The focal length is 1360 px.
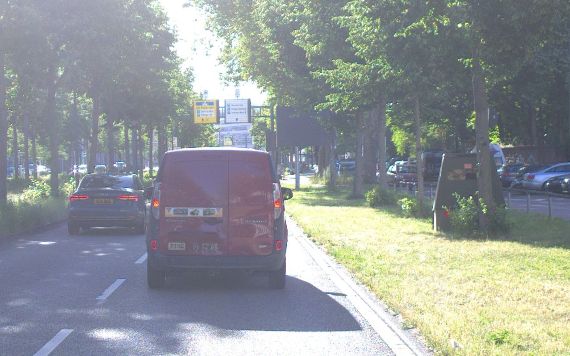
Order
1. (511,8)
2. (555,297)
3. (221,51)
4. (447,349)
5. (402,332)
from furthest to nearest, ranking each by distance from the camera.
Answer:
1. (221,51)
2. (511,8)
3. (555,297)
4. (402,332)
5. (447,349)

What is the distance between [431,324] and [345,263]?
942 centimetres

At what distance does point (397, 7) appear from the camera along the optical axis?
27.7 m

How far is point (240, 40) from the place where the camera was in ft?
250

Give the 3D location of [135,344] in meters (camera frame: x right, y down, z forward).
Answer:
(-1.32, 1.46, 11.91)

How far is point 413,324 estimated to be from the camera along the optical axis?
13.3m

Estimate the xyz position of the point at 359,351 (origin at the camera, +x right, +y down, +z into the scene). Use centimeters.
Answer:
(63, 147, 1153)

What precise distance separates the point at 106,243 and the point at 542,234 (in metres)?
8.72

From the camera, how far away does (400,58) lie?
3434 cm

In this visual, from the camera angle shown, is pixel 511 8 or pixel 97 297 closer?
pixel 97 297

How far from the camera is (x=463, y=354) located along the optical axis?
34.6 feet

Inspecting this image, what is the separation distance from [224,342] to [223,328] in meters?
1.09

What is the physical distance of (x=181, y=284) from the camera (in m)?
16.5

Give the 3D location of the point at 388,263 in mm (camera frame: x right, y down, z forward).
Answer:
(1576, 1293, 20649)

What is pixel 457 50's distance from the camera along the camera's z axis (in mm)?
34267

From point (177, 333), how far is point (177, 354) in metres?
1.36

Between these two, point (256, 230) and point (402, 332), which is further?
point (256, 230)

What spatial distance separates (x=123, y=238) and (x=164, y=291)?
12910mm

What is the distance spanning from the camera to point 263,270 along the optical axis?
52.4 ft

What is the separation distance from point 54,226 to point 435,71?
10.2 meters

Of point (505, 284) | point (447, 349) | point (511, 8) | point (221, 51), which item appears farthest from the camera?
point (221, 51)

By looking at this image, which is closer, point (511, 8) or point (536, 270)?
point (536, 270)

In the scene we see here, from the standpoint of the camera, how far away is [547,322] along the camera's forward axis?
1313 centimetres
